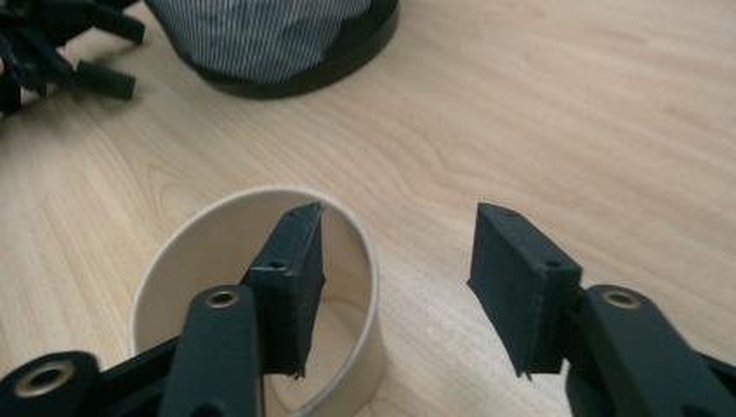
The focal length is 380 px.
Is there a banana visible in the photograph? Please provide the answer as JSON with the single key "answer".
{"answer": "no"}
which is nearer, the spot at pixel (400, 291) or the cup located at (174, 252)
The cup located at (174, 252)
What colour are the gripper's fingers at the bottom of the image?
The gripper's fingers are black.
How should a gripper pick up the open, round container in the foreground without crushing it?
Grip its rim or wall gently.
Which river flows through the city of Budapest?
The Danube
